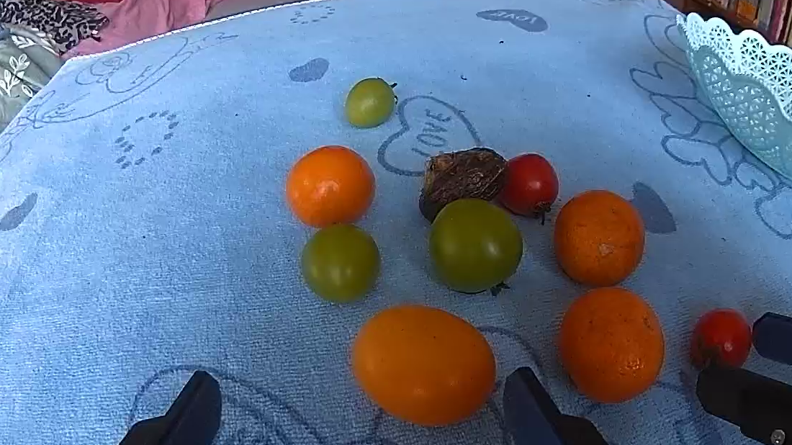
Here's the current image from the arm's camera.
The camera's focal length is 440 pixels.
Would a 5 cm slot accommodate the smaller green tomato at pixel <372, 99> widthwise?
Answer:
yes
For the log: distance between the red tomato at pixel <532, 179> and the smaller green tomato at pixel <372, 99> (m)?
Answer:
0.106 m
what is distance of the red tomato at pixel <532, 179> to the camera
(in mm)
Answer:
180 mm
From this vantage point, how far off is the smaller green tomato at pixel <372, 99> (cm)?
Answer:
24.0 cm
